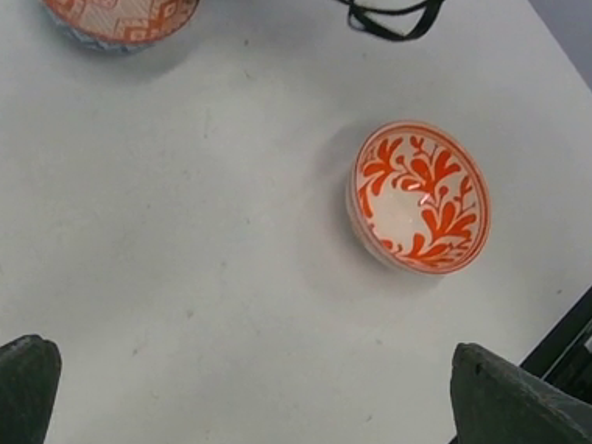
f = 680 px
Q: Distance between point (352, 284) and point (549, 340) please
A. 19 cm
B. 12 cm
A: A. 19 cm
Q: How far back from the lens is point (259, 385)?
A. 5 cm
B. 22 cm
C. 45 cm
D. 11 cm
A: C. 45 cm
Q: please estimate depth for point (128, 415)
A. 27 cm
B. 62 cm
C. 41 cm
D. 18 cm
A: C. 41 cm
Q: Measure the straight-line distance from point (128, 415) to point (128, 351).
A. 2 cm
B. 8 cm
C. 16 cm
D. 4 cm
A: D. 4 cm
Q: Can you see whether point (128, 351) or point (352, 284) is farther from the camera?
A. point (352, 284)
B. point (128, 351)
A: A. point (352, 284)
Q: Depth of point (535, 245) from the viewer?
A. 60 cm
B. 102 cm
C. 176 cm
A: A. 60 cm
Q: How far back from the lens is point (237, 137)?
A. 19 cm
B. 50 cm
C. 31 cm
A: B. 50 cm
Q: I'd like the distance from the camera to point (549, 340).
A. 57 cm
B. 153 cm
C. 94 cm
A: A. 57 cm
